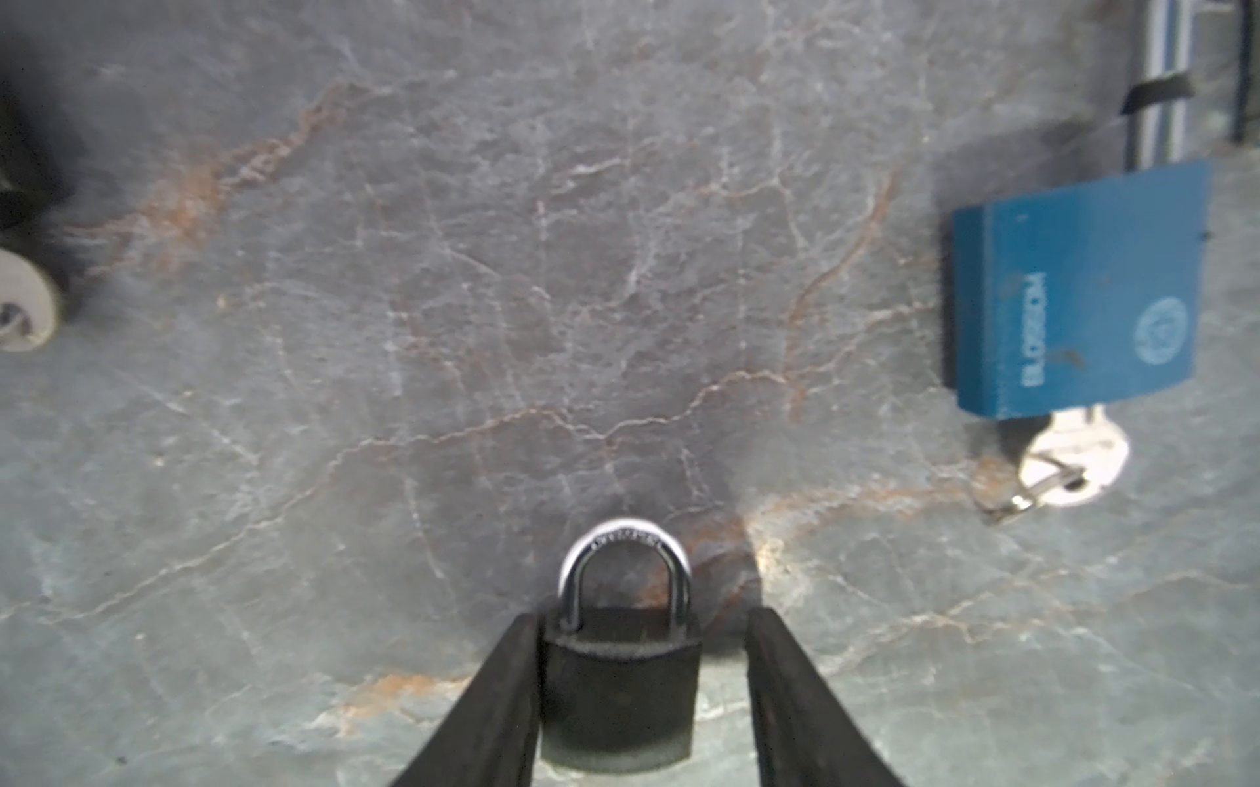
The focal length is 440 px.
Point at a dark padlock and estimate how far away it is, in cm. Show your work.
Location: (619, 654)
Endpoints: (544, 643), (700, 647)
Size in pixels = sqrt((700 - 544)^2 + (647 - 643)^2) = 156 px
Actual size: about 3.1 cm
Distance = focal length * actual size / size in pixels = 440 * 3.1 / 156 = 8.7 cm
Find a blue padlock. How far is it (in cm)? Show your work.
Location: (1078, 260)
Endpoints: (1065, 187), (1107, 402)
Size in pixels = sqrt((1107 - 1065)^2 + (402 - 187)^2) = 219 px
Actual size: about 3.5 cm
Distance = focal length * actual size / size in pixels = 440 * 3.5 / 219 = 7.0 cm
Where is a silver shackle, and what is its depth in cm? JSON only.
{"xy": [614, 531], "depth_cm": 9.2}
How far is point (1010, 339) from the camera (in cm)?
7.4
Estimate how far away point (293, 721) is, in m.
0.101
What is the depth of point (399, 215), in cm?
8.0
